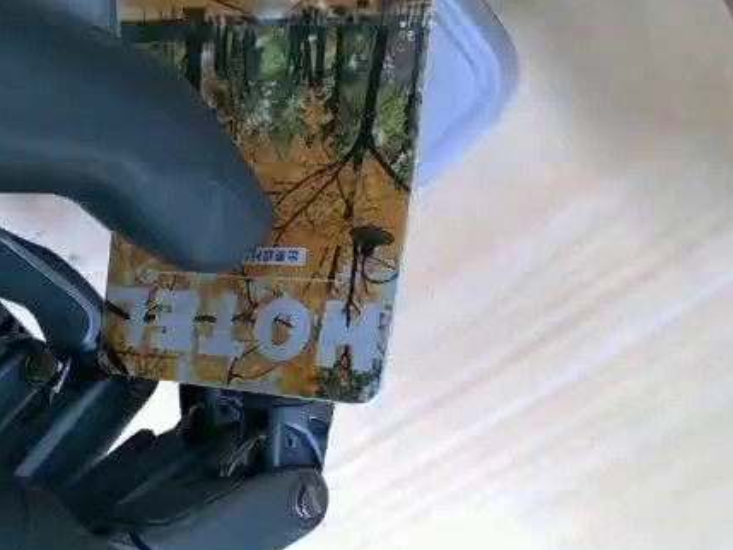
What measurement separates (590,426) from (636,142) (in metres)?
0.095

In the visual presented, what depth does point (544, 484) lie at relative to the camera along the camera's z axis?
258mm

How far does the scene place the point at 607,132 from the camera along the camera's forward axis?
19.6cm

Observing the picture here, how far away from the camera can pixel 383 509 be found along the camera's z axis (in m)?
0.251

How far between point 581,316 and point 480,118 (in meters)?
0.089

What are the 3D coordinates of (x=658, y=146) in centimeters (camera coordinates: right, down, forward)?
(7.2, -3.2, 20.1)

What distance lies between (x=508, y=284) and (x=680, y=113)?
0.059 meters

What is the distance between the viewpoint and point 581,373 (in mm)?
234

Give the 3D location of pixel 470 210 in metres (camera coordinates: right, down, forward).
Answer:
(0.026, -0.016, 0.198)

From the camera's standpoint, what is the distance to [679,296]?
0.742 ft

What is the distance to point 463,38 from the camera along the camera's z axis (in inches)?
5.77

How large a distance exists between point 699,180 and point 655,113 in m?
0.025

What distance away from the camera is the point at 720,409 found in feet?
0.828

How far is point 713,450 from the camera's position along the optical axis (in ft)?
0.860

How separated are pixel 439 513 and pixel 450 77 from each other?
0.161 meters

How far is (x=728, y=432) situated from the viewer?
25.9cm

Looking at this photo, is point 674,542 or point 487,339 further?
point 674,542

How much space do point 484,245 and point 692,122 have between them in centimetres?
5.8

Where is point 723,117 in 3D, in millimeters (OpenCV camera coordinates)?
(87, -39, 200)

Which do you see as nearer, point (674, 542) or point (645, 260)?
point (645, 260)
